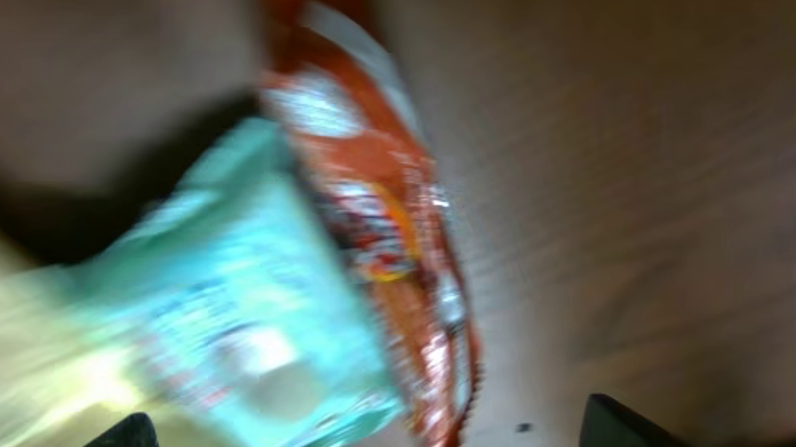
Prompt: Does a 3 centimetres opening suffice to grasp the pale green packet across its width?
Response: no

Prompt: Looking at this photo, what's the depth of the pale green packet? No need to be exact.
Response: 14 centimetres or so.

